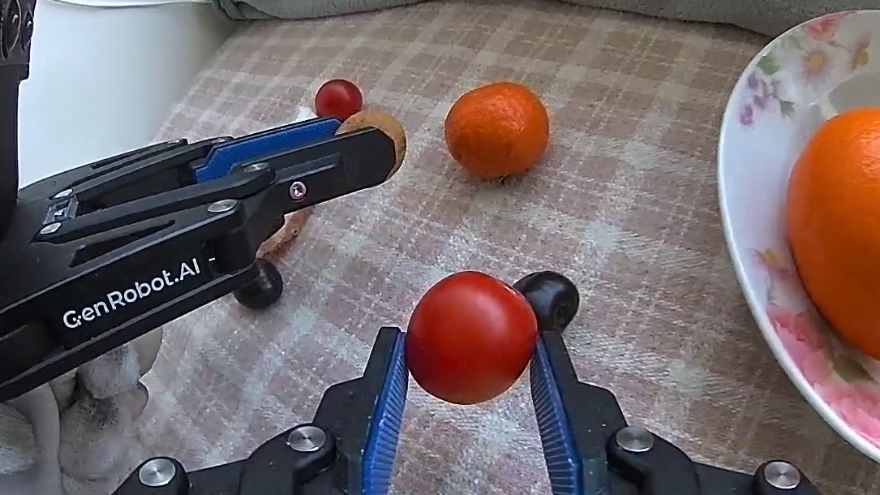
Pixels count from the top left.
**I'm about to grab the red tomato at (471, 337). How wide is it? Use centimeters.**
2.9 cm

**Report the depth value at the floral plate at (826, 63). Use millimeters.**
149 mm

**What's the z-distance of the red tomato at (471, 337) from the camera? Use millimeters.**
108 mm

